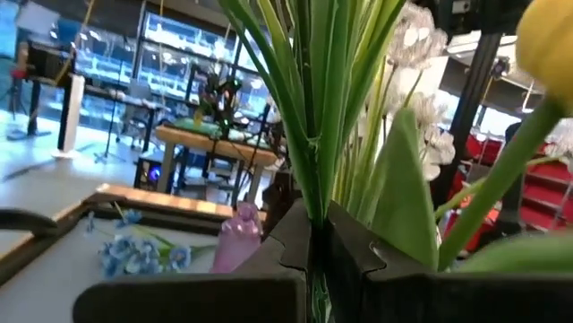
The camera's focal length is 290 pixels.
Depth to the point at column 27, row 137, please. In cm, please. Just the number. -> 337.0
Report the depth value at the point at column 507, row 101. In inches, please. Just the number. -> 179.8
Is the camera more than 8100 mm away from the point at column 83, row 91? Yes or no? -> no
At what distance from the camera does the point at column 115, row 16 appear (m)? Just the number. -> 3.896
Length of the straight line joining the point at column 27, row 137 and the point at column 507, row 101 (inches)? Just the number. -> 263.4
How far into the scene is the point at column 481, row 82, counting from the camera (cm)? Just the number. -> 63.9
